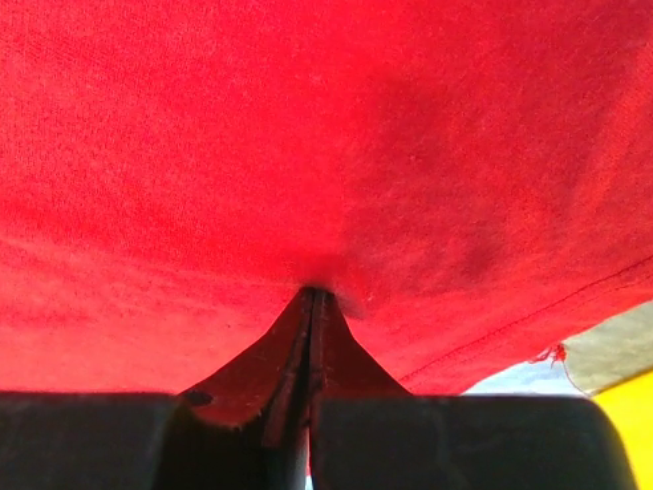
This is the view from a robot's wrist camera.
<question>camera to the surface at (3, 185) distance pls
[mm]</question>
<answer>109 millimetres.</answer>
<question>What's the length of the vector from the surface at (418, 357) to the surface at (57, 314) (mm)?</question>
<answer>116 millimetres.</answer>
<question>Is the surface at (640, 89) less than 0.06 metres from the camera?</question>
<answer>No.</answer>
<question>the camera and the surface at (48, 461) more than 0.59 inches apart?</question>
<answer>Yes.</answer>
